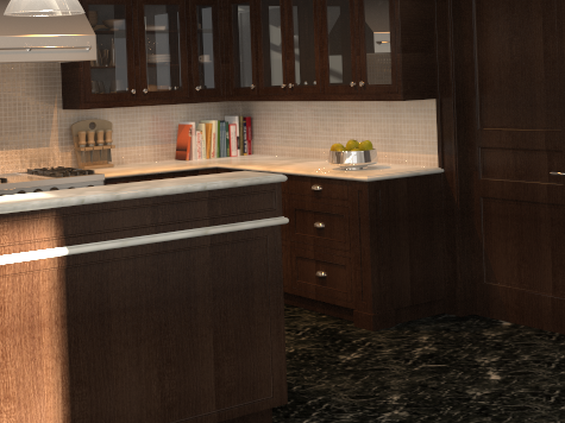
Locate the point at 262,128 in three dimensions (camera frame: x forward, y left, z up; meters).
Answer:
(8.13, 0.16, 0.64)

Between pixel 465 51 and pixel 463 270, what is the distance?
1.34m

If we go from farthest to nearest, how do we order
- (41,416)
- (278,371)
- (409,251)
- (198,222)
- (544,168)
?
(409,251) > (544,168) > (278,371) > (198,222) > (41,416)

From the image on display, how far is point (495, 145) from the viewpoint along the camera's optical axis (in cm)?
625

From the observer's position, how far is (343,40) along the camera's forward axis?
6.73 m

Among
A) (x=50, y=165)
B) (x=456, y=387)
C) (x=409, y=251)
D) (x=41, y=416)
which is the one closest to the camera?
(x=41, y=416)

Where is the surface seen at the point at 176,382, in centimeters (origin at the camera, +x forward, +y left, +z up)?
(439, 43, -68)

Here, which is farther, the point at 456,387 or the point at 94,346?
the point at 456,387

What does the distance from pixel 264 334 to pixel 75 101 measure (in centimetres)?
327

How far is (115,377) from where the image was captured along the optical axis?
4.23 meters

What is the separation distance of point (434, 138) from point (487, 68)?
0.58 m

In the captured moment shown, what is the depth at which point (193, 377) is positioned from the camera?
443cm

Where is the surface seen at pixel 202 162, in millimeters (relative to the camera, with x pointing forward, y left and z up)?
(7712, 581, 363)

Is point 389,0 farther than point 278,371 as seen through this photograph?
Yes

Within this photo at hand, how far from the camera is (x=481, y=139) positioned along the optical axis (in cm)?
634

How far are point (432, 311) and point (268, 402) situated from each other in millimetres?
2193

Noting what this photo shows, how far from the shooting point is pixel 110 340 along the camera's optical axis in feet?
13.8

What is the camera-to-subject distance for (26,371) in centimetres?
401

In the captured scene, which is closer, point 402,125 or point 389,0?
point 389,0

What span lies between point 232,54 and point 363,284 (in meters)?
2.34

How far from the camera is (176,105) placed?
8020mm

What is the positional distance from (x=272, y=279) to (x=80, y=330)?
891 millimetres

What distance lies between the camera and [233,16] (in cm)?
776
